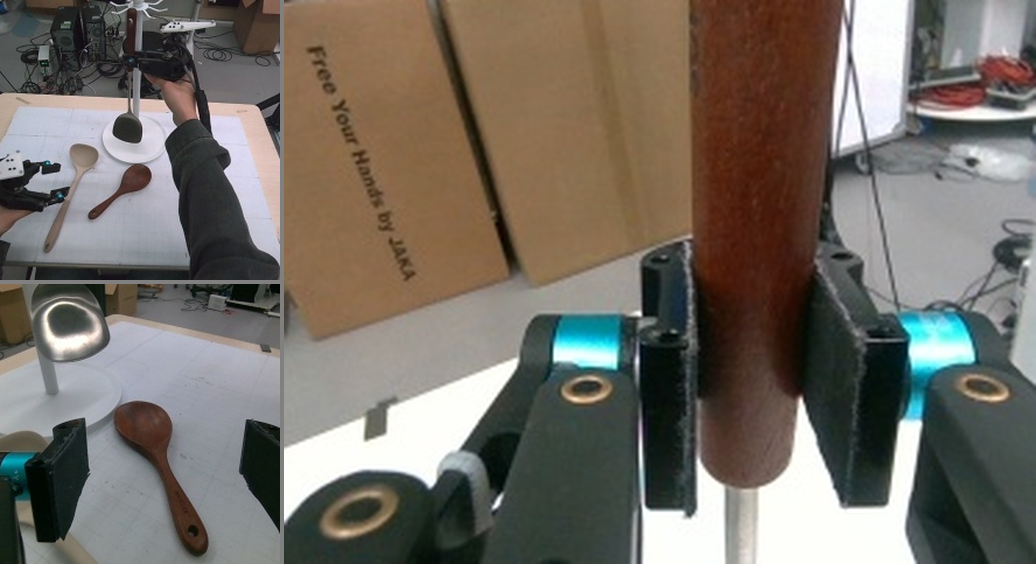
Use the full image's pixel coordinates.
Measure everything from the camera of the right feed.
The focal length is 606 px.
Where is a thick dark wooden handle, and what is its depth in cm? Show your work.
Location: (765, 201)
Edge pixels: (692, 212), (818, 212)
Apparent size = 818 - 692 = 126 px
Actual size: about 1.8 cm
Depth = focal length * actual size / apparent size = 606 * 1.8 / 126 = 8.7 cm
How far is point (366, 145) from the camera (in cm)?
166.0
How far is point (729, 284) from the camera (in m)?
0.092
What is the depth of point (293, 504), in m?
0.521
